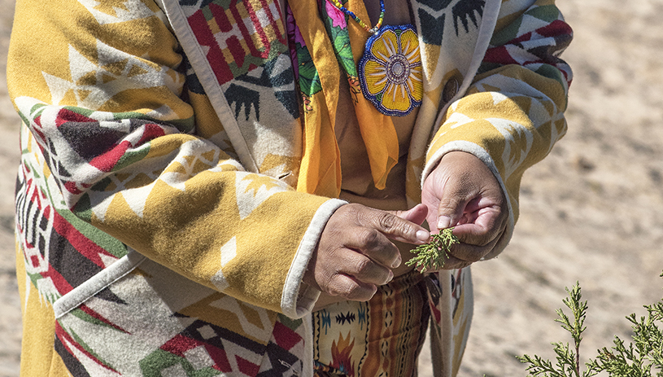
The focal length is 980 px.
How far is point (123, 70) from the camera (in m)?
1.122
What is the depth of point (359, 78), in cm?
123.8
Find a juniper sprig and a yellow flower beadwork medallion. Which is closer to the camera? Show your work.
Juniper sprig: at (434, 251), depth ≈ 107.9 cm
Yellow flower beadwork medallion: at (392, 70), depth ≈ 125.8 cm
Compare the depths: 107.9 < 125.8
Answer: juniper sprig
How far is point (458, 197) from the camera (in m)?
1.149
